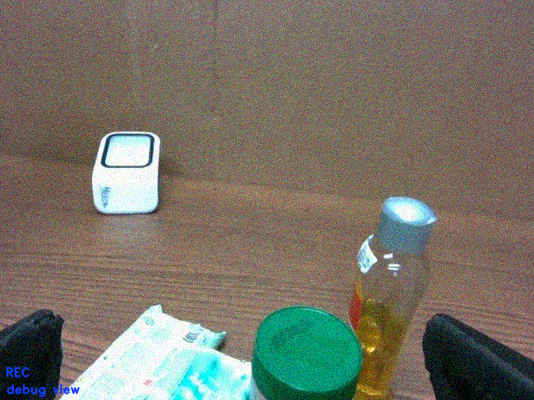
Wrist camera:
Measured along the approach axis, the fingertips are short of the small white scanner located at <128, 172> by 39.9 cm.
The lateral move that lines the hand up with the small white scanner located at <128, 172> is 17.4 cm left.
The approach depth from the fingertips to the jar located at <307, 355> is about 7.9 cm.
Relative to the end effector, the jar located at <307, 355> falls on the right.
